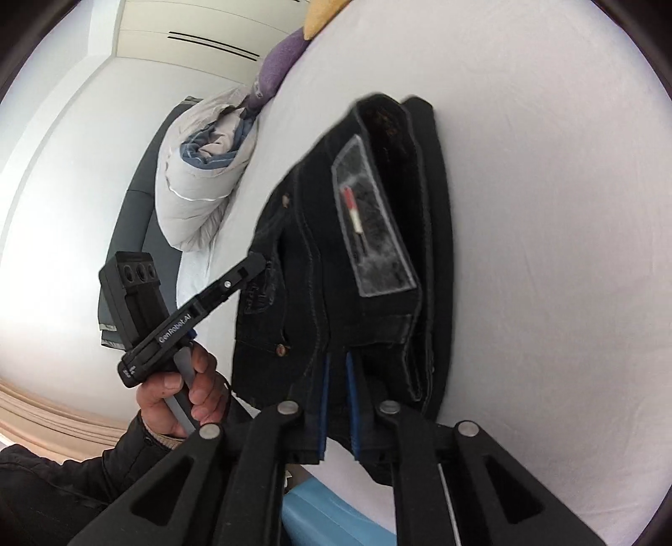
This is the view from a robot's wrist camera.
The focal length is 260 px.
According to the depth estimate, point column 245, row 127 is 87cm from the camera.
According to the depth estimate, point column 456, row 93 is 14cm from the camera.
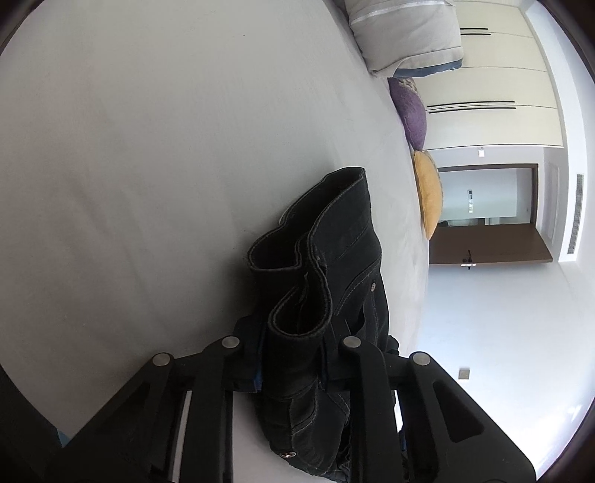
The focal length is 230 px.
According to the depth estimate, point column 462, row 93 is 145cm from the camera.
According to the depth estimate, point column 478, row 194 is 296cm from the camera.
